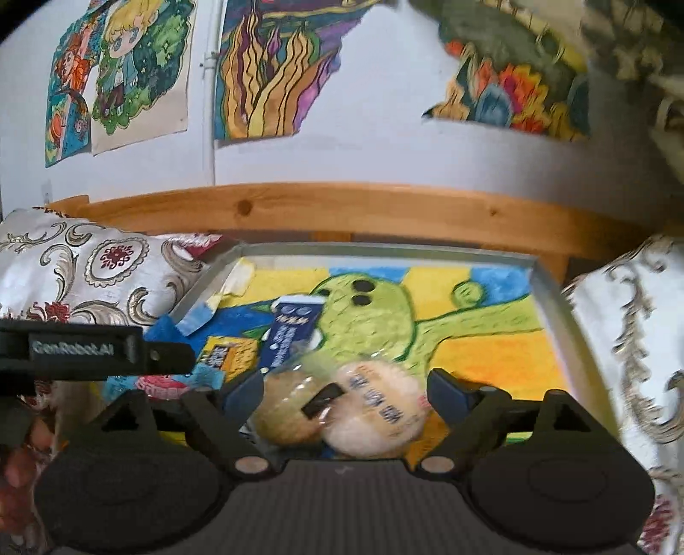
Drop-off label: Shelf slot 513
(1) What's the distance to the spot at (443, 283) from the camera position? A rough figure will do. Tell me briefly.
Solution: 12 in from the camera.
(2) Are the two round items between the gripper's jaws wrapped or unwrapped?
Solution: Wrapped in clear plastic
(3) How far does the tray located at (384, 252) sit from the point located at (290, 337)? A rough figure will do. Answer in a sentence.
Solution: That's roughly 6 in.
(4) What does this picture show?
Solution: A black gripper reaches toward packaged items in front of a framed, brightly painted panel, with patterned fabric on both sides and colorful drawings on the wall behind.
(5) Ranking the point located at (290, 337) and the tray located at (384, 252) by distance from the camera, which comes out farther? Answer in a sentence.
Solution: The tray is farther.
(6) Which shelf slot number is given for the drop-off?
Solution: Slot 513
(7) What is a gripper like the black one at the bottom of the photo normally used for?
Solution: It is used to grasp, hold and move objects.
